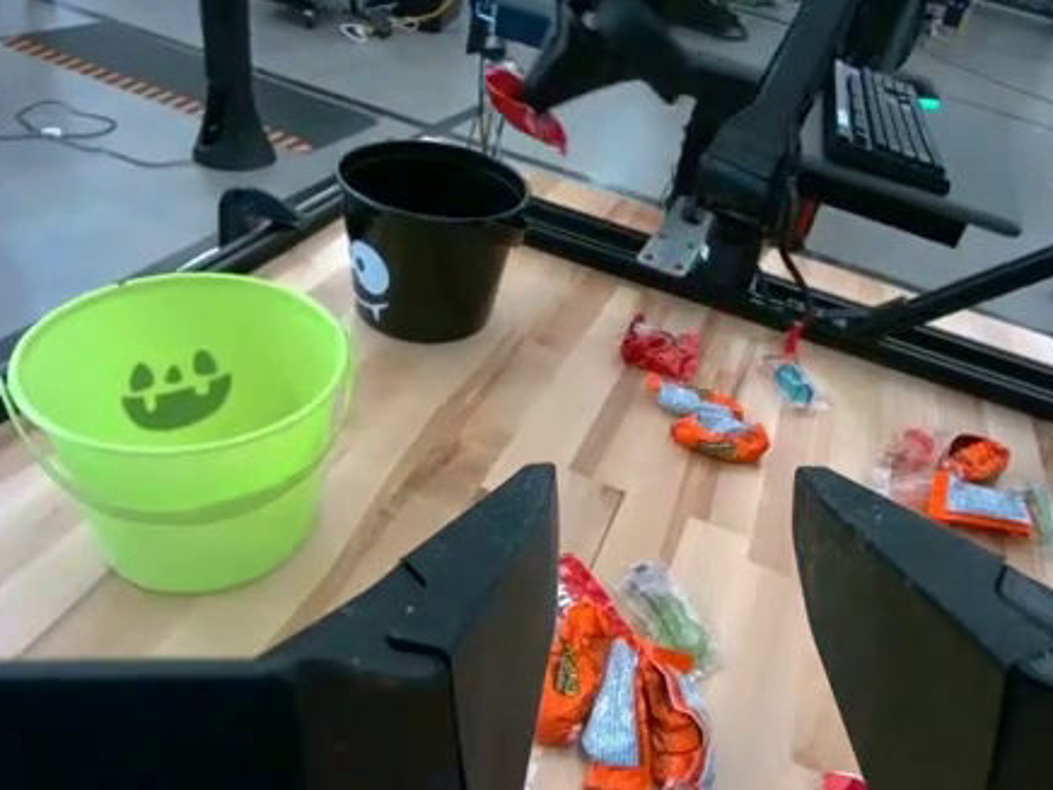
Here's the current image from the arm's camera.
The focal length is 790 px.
the green bucket - width (mm): 146
the green bucket depth (from camera) (mm): 451
